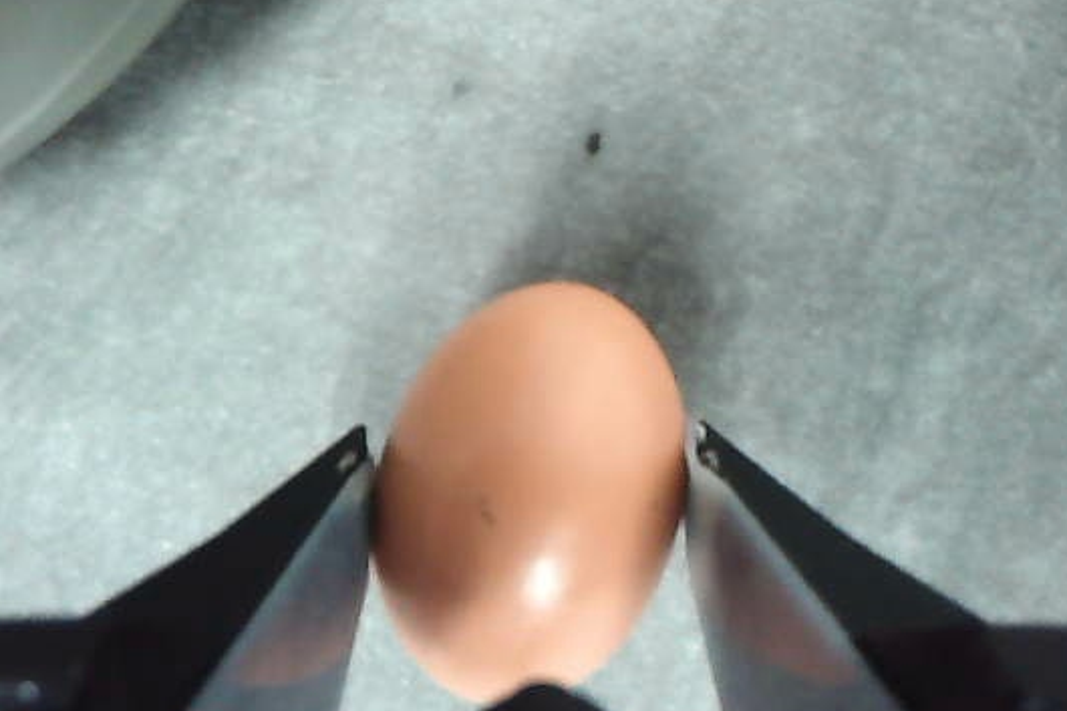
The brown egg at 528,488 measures 3.8cm across.
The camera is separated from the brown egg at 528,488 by 10.8cm.
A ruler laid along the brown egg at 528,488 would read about 5.5cm.
